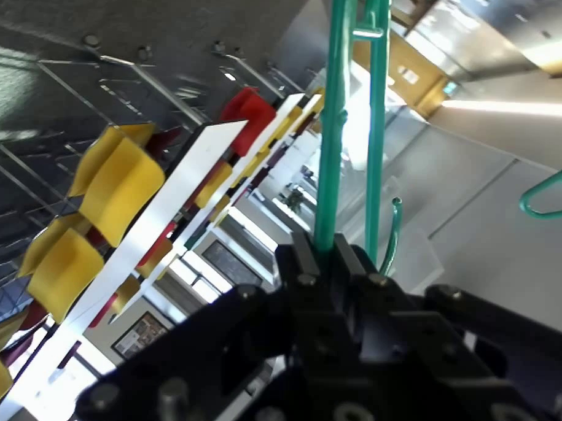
In camera coordinates, the point at (416,44) has a depth of 764cm.
The point at (413,113) appears at a camera distance of 804cm.
Seen from the camera, the point at (438,207) lies at a depth of 529cm.
In this image, the depth of the point at (435,206) is roughly 539cm.
